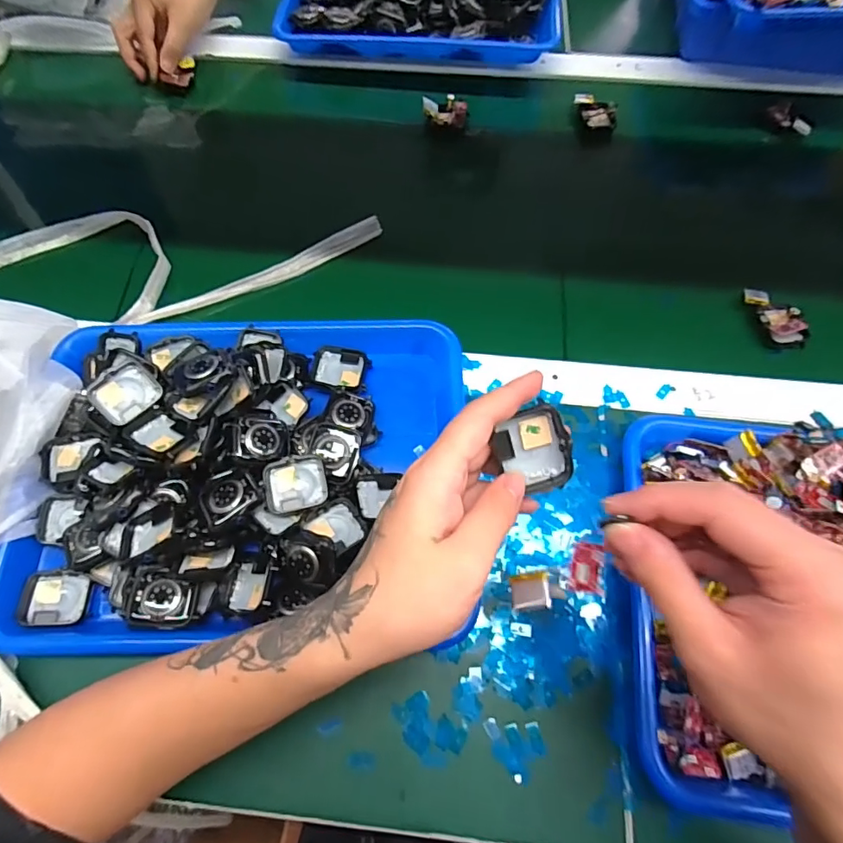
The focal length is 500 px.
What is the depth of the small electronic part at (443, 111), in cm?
56.2
